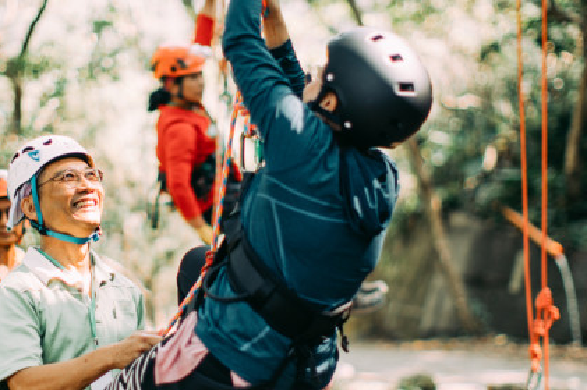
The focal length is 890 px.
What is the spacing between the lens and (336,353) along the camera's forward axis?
2.77m

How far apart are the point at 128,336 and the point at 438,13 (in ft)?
49.0

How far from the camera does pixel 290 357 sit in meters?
2.52

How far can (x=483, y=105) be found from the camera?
17.2 m

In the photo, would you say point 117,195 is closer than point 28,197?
No

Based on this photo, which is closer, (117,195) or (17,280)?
(17,280)

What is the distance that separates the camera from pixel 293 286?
7.96ft

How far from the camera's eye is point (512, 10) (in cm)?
1591

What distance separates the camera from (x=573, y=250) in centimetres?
1471

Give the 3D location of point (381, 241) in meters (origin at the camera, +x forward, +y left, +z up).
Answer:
(2.65, -0.26, -0.14)

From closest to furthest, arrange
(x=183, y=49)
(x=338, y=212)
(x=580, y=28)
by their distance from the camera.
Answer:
(x=338, y=212), (x=183, y=49), (x=580, y=28)

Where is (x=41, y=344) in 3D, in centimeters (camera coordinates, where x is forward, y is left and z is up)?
(268, 78, -46)

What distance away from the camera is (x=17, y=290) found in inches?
104

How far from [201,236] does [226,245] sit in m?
2.91

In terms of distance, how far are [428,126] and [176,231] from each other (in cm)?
552

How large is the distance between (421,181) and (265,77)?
13400mm

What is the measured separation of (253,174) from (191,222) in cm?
289

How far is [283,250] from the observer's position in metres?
2.43

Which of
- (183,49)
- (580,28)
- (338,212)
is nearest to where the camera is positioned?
(338,212)

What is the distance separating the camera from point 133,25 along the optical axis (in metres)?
16.2

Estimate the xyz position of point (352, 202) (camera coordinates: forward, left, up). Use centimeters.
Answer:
(246, -16, -2)

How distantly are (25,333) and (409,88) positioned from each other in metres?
1.33
